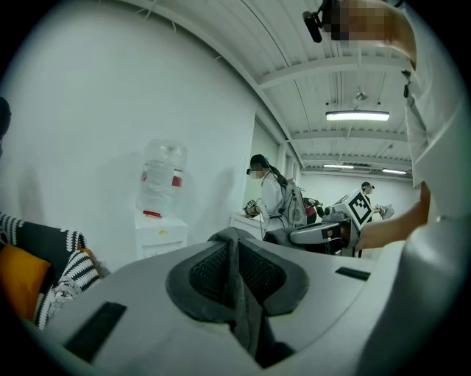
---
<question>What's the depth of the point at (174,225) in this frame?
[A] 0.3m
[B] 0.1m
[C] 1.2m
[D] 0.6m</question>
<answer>[D]</answer>
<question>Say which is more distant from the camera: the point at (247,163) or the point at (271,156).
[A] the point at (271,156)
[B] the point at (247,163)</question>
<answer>[A]</answer>
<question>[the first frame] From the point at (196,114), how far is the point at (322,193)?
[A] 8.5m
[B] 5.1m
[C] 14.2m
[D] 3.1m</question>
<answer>[B]</answer>
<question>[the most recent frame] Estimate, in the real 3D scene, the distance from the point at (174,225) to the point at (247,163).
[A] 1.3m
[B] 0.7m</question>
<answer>[A]</answer>
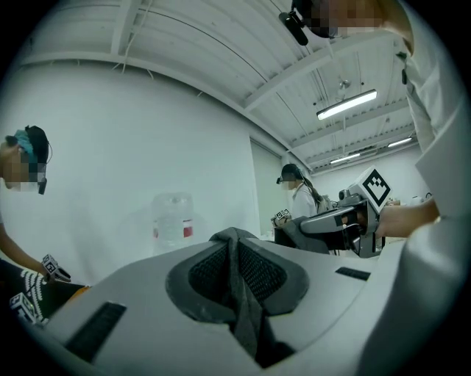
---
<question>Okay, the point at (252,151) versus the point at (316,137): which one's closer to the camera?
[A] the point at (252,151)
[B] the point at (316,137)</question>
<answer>[A]</answer>
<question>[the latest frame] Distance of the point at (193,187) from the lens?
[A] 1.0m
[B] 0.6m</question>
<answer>[A]</answer>
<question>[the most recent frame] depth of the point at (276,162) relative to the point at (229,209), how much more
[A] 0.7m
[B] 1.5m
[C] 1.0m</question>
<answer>[B]</answer>
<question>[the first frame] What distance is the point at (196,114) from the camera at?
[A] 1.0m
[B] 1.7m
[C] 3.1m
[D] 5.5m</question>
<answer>[A]</answer>
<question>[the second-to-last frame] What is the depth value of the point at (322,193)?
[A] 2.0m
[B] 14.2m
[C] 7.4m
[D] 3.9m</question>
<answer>[D]</answer>
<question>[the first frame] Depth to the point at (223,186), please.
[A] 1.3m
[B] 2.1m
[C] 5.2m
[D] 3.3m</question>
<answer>[A]</answer>
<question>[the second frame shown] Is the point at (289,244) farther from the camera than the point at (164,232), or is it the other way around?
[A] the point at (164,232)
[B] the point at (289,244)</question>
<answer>[A]</answer>
